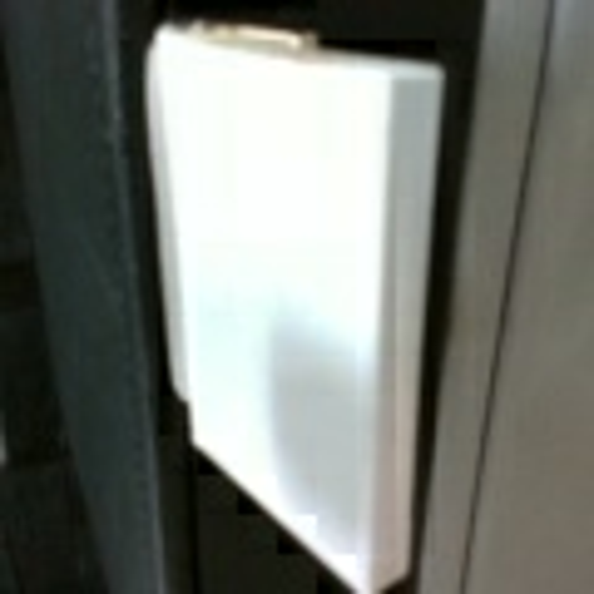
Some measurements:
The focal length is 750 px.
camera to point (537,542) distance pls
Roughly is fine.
~14 centimetres

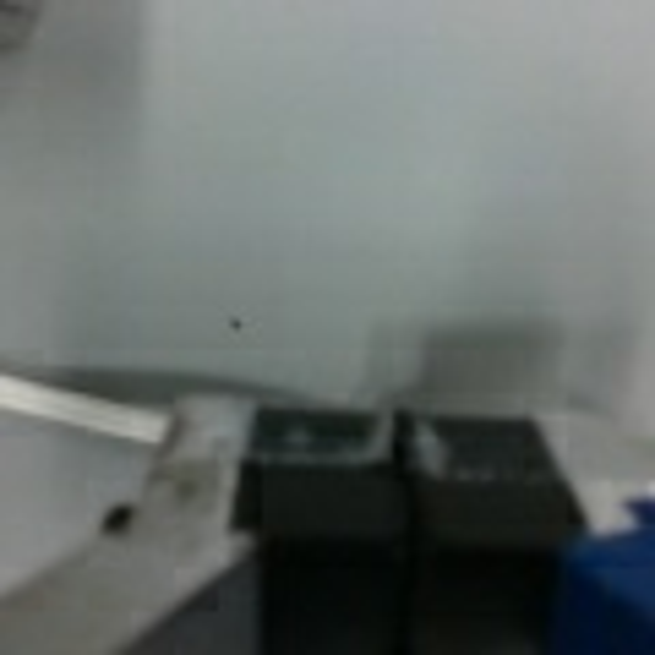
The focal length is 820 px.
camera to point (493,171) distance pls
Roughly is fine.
~17 centimetres

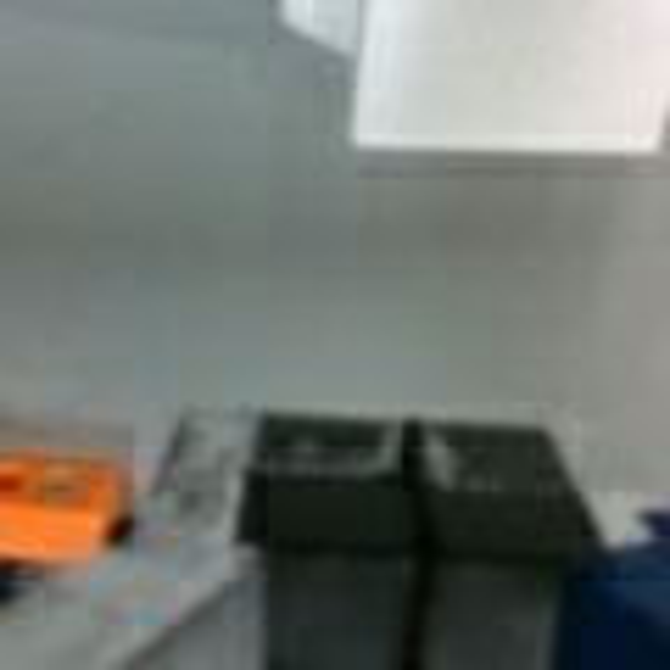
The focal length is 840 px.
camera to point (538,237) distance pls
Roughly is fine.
~15 centimetres

